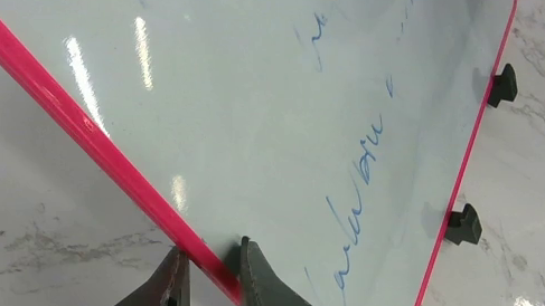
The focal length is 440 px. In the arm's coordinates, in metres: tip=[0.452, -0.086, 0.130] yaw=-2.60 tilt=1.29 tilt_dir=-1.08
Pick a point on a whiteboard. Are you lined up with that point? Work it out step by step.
Whiteboard: at (288, 80)
Spot straight below the gripper: (214, 254)
Error right in the picture ≈ 0.028 m
Error up in the picture ≈ 0.070 m
Picture right, in the arm's axes = (cos(yaw), sin(yaw)) = (cos(-2.60), sin(-2.60)) = (-0.857, -0.516)
Picture up, in the arm's axes = (-sin(yaw), cos(yaw)) = (0.516, -0.857)
Move = error right × picture right + error up × picture up = 0.028 × (-0.857, -0.516) + 0.070 × (0.516, -0.857) = (0.012, -0.074) m
New position = tip + move = (0.452, -0.086) + (0.012, -0.074) = (0.464, -0.160) m
Length of the move = √(0.012² + (-0.074)²) = 0.075 m
Lined up (within 0.02 m)? 0.075 ≥ 0.02, so no
